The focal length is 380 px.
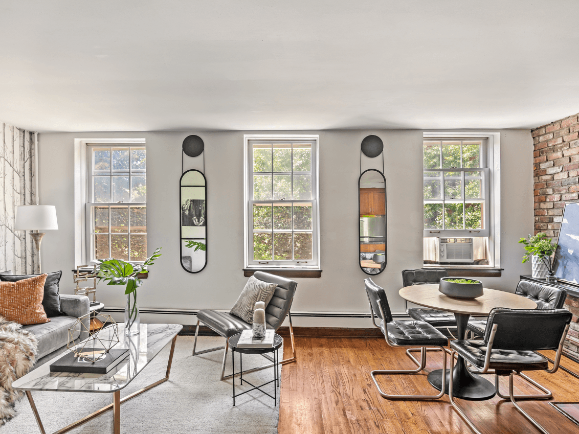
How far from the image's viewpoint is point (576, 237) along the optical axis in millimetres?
3806

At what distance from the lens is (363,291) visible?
15.2 ft

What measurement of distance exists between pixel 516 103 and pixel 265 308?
307 centimetres

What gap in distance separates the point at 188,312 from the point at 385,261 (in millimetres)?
2475

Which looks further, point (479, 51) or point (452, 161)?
point (452, 161)

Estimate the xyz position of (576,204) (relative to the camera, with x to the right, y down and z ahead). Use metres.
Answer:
(2.86, -0.12, 3.89)

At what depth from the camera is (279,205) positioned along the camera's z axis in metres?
4.81

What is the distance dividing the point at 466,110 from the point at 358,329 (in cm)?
268

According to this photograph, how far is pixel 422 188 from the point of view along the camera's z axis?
183 inches

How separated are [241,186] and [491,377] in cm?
324

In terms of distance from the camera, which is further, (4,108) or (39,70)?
(4,108)

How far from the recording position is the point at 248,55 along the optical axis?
252 centimetres

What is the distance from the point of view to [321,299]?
466cm

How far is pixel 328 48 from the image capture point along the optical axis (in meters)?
2.43

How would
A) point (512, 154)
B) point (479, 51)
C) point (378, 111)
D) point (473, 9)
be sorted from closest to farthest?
point (473, 9), point (479, 51), point (378, 111), point (512, 154)

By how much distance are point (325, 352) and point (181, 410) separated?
5.64 feet

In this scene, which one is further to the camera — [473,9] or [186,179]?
[186,179]

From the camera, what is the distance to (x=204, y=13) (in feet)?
6.53

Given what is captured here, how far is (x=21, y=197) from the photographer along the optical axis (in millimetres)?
4555

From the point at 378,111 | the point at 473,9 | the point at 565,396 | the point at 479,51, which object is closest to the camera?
the point at 473,9

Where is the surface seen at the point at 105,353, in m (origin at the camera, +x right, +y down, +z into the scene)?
(-1.26, 0.94, 2.58)

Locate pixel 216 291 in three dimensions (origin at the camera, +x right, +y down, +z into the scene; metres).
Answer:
(-0.91, 0.92, 4.70)

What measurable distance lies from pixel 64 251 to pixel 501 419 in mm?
4908
